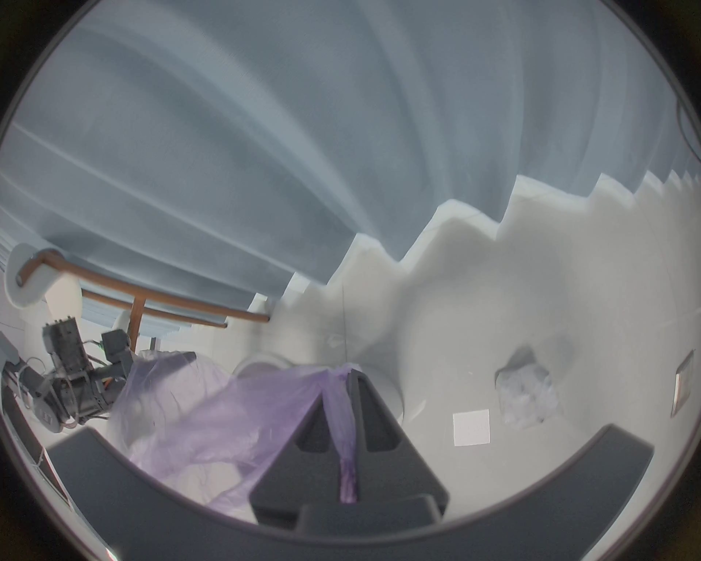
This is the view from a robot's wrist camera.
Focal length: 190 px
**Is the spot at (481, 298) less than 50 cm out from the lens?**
Yes.

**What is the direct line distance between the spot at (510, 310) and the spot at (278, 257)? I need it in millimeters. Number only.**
414

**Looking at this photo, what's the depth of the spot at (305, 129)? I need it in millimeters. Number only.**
122

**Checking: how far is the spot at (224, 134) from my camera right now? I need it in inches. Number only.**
6.7

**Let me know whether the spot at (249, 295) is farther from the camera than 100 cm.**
No.

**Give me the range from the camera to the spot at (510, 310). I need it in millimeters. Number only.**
249

